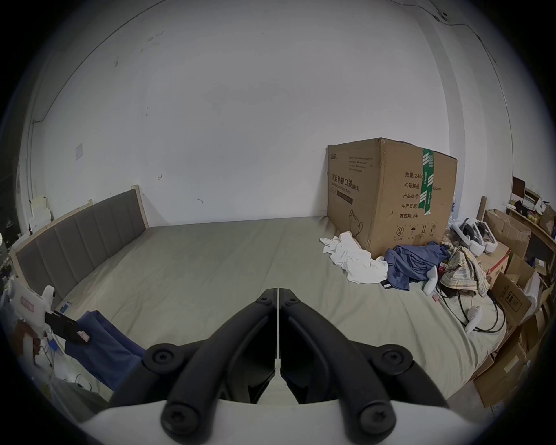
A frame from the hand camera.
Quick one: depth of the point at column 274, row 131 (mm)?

971

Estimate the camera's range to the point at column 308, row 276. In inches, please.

22.6

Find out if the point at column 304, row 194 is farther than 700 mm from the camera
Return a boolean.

true

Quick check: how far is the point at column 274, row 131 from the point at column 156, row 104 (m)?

0.983

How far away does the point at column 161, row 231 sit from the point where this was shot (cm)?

104.9

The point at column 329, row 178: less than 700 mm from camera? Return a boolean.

false

